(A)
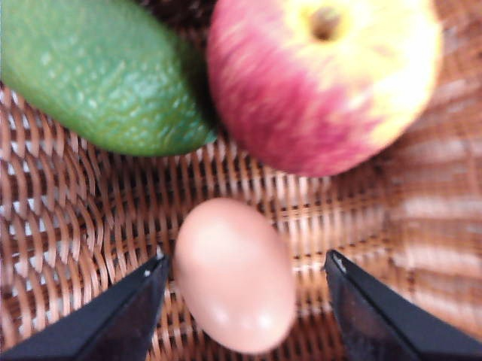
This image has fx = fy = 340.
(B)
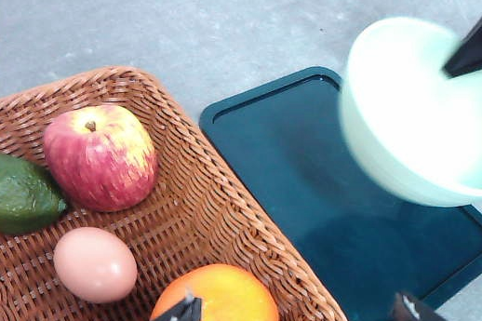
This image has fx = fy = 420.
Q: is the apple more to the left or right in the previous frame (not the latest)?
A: right
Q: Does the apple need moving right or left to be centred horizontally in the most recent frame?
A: right
